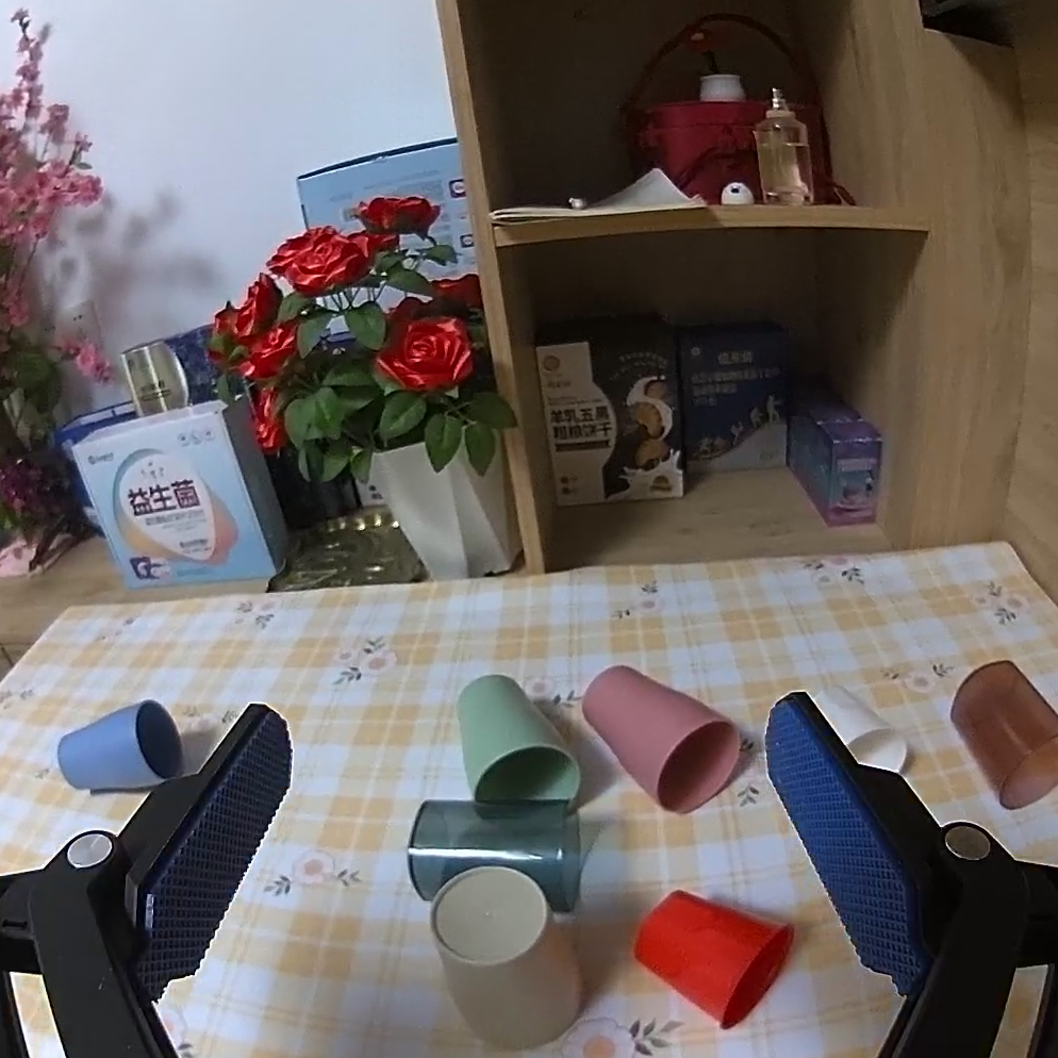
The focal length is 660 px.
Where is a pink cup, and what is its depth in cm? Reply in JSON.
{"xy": [660, 757], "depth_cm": 38.1}
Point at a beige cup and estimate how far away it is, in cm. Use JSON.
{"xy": [512, 974], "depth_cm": 24.0}
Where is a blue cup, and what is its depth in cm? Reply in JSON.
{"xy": [134, 747], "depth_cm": 43.8}
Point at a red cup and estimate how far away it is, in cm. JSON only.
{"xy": [720, 954], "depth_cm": 26.1}
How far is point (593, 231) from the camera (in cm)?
51.9
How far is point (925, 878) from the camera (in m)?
0.065
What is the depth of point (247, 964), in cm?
32.9
